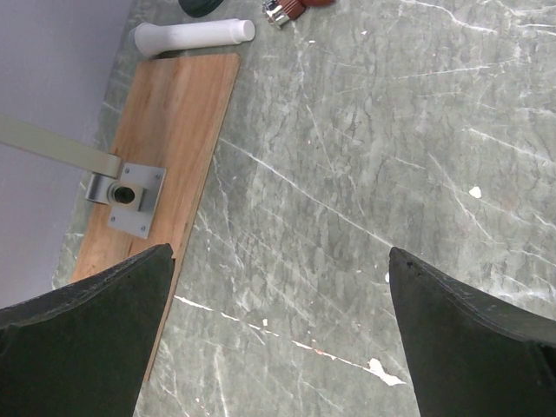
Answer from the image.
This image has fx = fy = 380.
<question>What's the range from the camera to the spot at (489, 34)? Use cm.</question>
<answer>About 33.3 cm from the camera.</answer>
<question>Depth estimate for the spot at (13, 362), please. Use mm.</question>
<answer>I'd estimate 68 mm.</answer>
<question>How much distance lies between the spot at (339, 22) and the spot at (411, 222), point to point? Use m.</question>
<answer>Straight line: 0.253 m.</answer>
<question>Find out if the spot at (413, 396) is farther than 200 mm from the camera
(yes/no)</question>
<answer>Yes</answer>
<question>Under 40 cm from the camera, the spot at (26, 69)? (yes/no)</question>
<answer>No</answer>
